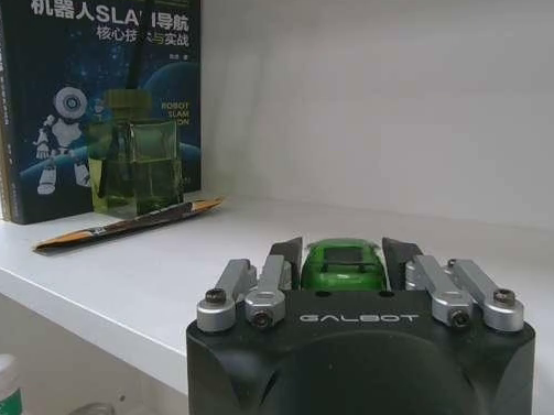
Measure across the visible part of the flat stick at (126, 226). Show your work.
Real size ≈ 14.6 cm
Opposite edges: (37, 250), (221, 201)
Size in pixels = sqrt((221 - 37)^2 + (250 - 201)^2) = 190 px
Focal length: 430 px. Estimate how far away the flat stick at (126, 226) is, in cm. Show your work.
Distance = focal length * real size / size in pixels = 430 * 14.6 / 190 = 33.0 cm
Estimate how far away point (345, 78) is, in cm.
38.6
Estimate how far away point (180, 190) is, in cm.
39.7
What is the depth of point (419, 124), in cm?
35.0
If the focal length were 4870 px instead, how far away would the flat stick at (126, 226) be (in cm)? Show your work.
Distance = focal length * real size / size in pixels = 4870 * 14.6 / 190 = 374.2 cm
